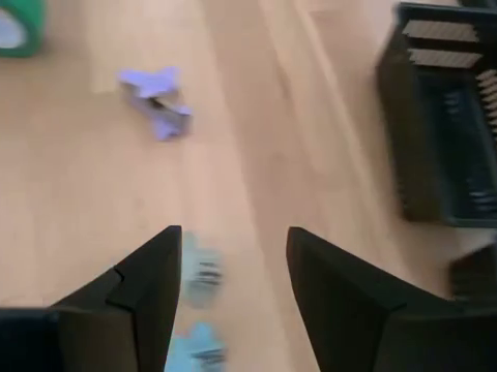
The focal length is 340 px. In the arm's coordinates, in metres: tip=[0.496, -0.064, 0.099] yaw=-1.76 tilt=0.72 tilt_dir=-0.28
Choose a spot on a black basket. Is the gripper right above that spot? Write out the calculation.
Black basket: at (494, 275)
Spot straight below the gripper: (209, 274)
Gap right in the image ≈ 0.149 m
Gap up in the image ≈ -0.004 m
Image right, in the arm's axes = (cos(yaw), sin(yaw)) = (cos(-1.76), sin(-1.76)) = (-0.188, -0.982)
Image up, in the arm's axes = (-sin(yaw), cos(yaw)) = (0.982, -0.188)
Move = gap right × image right + gap up × image up = 0.149 × (-0.188, -0.982) + (-0.004) × (0.982, -0.188) = (-0.032, -0.146) m
Goal = tip + move = (0.496, -0.064) + (-0.032, -0.146) = (0.464, -0.210) m
Distance to move = √((-0.032)² + (-0.146)²) = 0.149 m
Lined up (within 0.02 m)? 0.149 ≥ 0.02, so no
